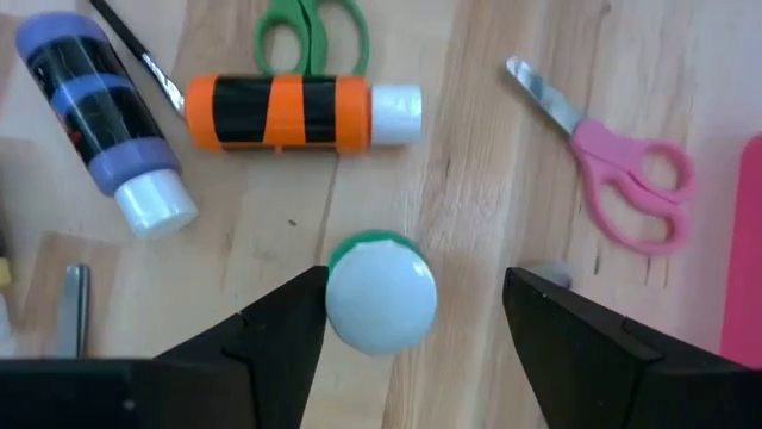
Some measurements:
### If the blue paint bottle near (106, 116) were spun around to face directly toward the upright green paint bottle near (380, 290), which side of the picture would it be facing, left or right?
[A] left
[B] right
B

### If I put my fingers on the right side of the blue paint bottle near (106, 116), from the camera's view, are they between the blue paint bottle near (106, 116) and the orange paint bottle near (298, 112)?
[A] yes
[B] no
A

